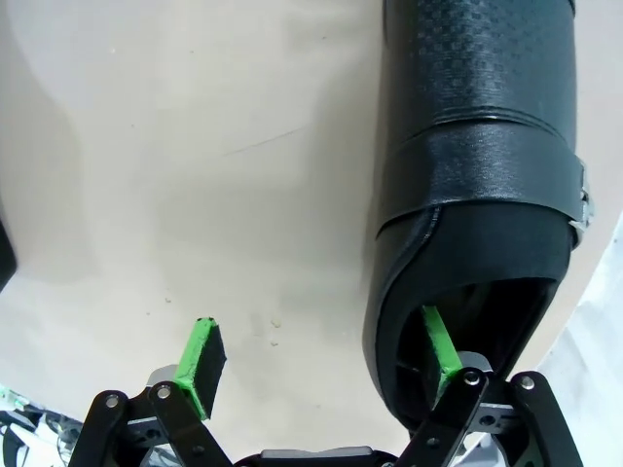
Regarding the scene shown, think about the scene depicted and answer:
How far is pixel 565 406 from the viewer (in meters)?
1.054

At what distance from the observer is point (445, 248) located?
0.284 feet

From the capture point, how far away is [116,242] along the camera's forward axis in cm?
20.8

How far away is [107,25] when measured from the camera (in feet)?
0.441

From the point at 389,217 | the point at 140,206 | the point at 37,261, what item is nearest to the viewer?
the point at 389,217

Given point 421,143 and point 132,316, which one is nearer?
point 421,143

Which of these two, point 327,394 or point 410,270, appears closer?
point 410,270

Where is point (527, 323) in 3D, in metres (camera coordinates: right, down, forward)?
(0.084, 0.031, 0.117)

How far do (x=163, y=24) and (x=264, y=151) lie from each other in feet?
0.273

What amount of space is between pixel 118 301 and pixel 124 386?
13.5cm

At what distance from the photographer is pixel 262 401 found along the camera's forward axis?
290 mm

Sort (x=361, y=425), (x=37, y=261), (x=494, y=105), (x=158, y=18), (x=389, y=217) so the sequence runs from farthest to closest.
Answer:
(x=361, y=425)
(x=37, y=261)
(x=158, y=18)
(x=389, y=217)
(x=494, y=105)

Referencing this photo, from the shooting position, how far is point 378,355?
0.397ft

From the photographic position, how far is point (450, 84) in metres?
0.087

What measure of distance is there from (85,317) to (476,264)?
0.297 m

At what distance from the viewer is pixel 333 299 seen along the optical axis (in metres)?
0.218

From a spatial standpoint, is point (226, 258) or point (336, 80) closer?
point (336, 80)

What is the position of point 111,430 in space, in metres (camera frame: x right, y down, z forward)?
(-0.054, 0.051, 0.075)

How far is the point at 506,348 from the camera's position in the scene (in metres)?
0.129

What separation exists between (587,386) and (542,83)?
1.459 m

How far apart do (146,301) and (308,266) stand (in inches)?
4.87

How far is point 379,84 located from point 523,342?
128mm

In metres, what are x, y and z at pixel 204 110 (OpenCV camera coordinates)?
(-0.052, -0.065, 0.159)
